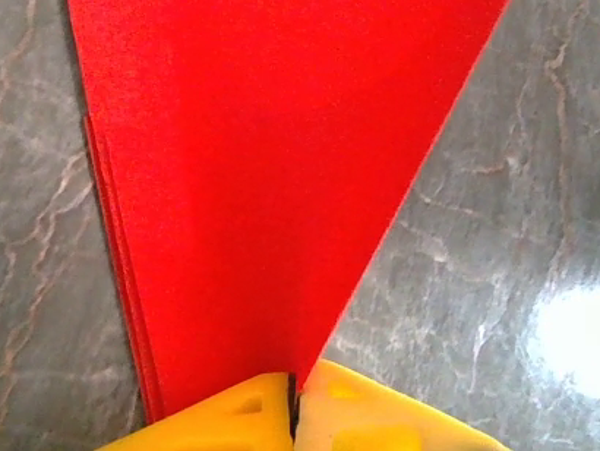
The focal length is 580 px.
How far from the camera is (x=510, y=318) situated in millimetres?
135

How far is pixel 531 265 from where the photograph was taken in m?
0.142

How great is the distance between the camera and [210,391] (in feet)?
0.297

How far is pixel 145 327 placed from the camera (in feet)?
0.285

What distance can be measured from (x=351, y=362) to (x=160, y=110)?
0.187 ft

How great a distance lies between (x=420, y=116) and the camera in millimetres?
118

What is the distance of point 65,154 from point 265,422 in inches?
1.85

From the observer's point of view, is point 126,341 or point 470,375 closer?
point 126,341

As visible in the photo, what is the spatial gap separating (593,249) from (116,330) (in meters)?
0.129

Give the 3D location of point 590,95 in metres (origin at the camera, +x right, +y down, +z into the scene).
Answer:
(0.085, -0.038, 0.166)

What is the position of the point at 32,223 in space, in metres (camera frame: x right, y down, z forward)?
(-0.037, 0.000, 0.080)

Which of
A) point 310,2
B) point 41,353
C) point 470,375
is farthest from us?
point 470,375

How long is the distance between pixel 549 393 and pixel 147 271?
0.104 m

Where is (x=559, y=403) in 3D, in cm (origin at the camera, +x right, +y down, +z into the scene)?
(6.3, 4.3, 14.3)

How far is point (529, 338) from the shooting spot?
13.8 centimetres

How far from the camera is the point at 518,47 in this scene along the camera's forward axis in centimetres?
14.8

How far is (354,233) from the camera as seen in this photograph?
109 mm

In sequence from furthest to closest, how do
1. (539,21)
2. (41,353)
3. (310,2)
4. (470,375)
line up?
1. (539,21)
2. (470,375)
3. (310,2)
4. (41,353)

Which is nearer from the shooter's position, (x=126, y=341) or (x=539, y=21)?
(x=126, y=341)

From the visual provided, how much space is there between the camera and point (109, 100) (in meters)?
0.085

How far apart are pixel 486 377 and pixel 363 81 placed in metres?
0.070

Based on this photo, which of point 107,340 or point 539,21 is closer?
point 107,340

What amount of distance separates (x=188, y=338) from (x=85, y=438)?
0.063 feet
